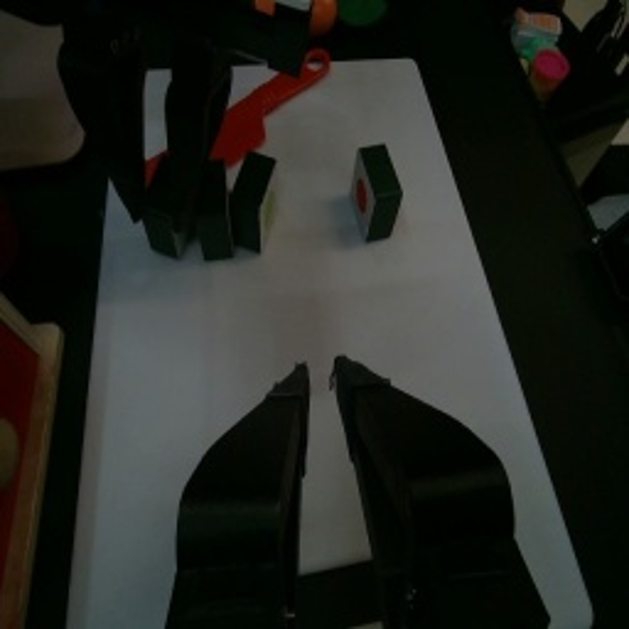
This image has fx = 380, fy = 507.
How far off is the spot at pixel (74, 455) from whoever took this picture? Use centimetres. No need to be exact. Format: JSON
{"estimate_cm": 19}
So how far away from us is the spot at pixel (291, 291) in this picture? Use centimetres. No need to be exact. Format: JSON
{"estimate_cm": 23}
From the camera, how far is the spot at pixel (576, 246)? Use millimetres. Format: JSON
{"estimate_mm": 261}
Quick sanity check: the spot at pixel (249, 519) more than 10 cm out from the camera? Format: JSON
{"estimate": false}
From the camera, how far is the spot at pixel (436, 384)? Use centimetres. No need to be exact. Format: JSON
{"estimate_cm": 22}
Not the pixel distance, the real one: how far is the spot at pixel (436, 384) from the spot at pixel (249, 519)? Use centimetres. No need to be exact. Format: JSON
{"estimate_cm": 17}
